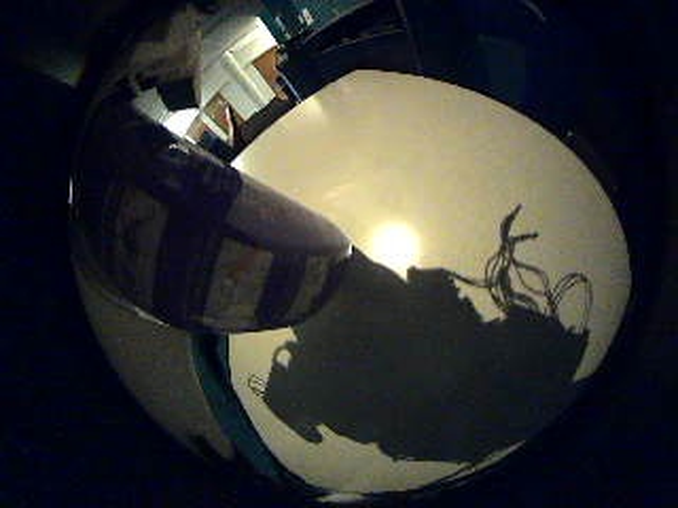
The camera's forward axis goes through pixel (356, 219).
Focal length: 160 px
Query: What is the distance between the camera and point (409, 172)?
Result: ~143 mm.
Query: Is point (426, 191) at less than 70 mm from the camera?
Result: No.
Query: Who's closer to the camera, point (354, 159) or point (299, 138)?
Result: Point (354, 159).
Query: What's the 3D distance point (299, 138) to point (494, 221)?
Result: ~325 mm.
Query: Tell me: point (494, 221) or point (246, 130), which is nearer the camera?
Result: Point (494, 221).
Query: depth of point (409, 346)
Result: ~81 mm.
Query: I'm wondering how far point (409, 172) is from point (426, 191).
Result: ~27 mm.
